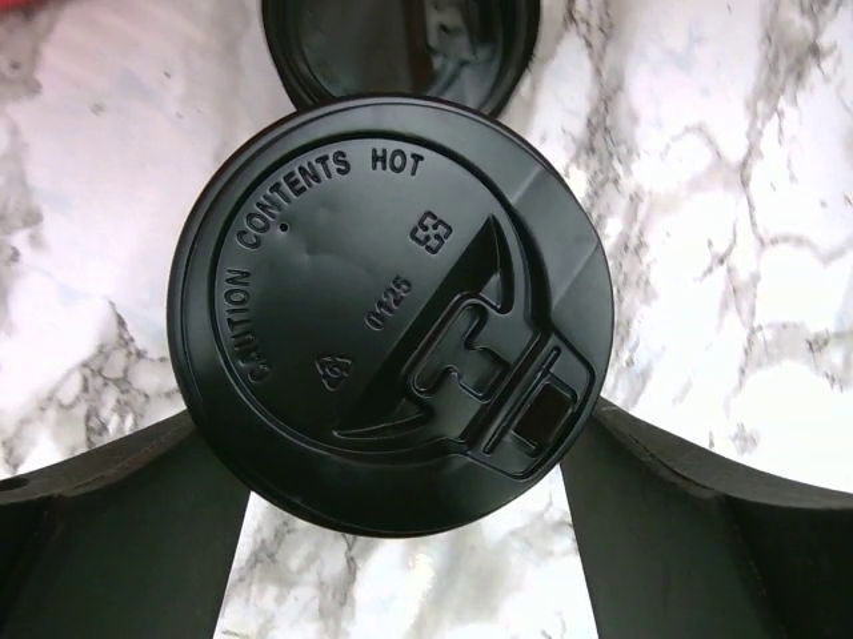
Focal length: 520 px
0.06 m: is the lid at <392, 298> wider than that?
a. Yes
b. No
a
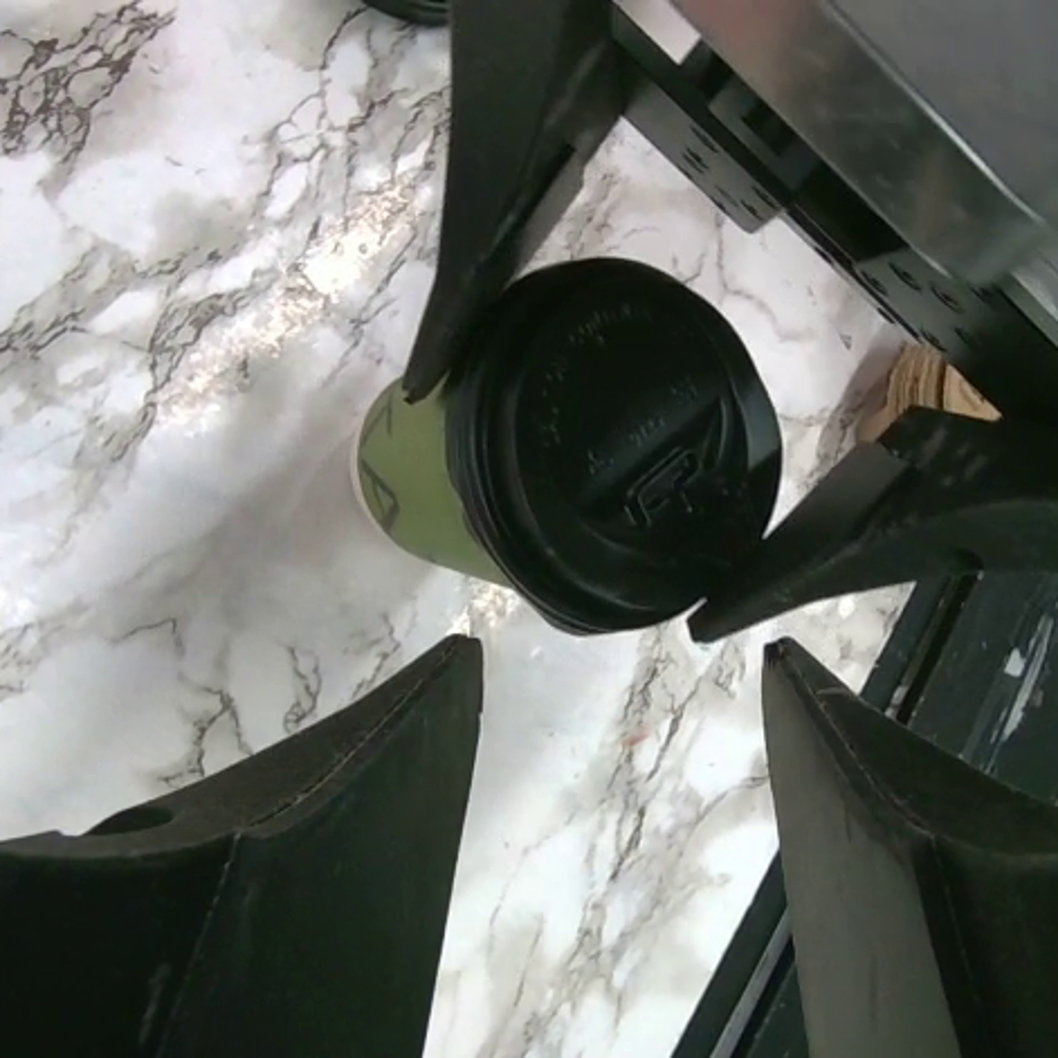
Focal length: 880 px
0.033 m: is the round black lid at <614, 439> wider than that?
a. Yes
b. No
a
